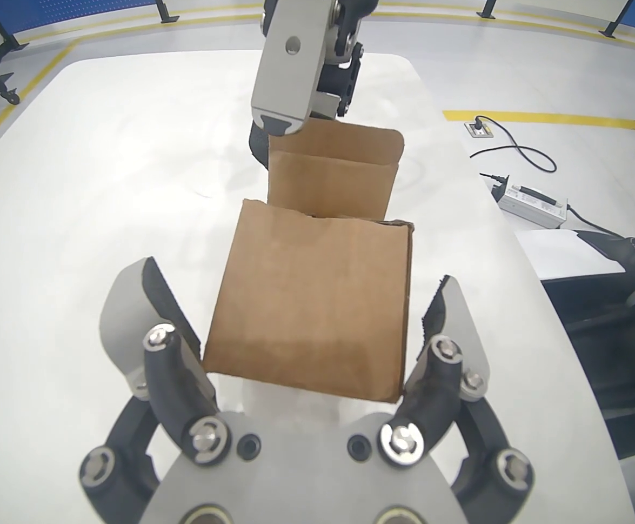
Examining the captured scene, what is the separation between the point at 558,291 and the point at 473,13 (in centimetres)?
323.3

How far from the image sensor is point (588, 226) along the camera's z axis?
1.038 meters

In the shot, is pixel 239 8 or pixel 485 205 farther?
pixel 239 8

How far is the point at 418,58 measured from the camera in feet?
5.834

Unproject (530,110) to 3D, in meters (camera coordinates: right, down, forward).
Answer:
(1.269, -0.901, 1.498)

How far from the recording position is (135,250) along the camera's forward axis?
0.213 meters

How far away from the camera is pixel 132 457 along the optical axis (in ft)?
0.205

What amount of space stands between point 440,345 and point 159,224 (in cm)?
24.2

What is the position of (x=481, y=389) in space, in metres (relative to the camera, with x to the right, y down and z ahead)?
(0.051, 0.039, 0.079)

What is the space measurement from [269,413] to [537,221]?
127.6 centimetres

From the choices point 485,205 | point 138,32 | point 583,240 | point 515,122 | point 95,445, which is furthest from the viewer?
point 138,32

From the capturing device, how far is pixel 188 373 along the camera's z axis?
0.236 feet

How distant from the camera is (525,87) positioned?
5.370 feet

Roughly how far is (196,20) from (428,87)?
2083mm

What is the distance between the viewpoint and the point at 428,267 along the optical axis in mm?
224

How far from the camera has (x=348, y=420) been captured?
158 mm

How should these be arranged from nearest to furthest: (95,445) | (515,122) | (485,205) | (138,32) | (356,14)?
(356,14), (95,445), (485,205), (515,122), (138,32)

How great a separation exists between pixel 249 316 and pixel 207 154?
0.247 meters

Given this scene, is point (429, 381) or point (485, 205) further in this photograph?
point (485, 205)

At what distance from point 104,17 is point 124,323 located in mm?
3422

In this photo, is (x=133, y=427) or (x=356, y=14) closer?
(x=133, y=427)

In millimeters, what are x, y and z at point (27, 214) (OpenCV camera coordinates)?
(-285, -47, 226)

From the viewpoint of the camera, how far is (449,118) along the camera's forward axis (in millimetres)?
1416
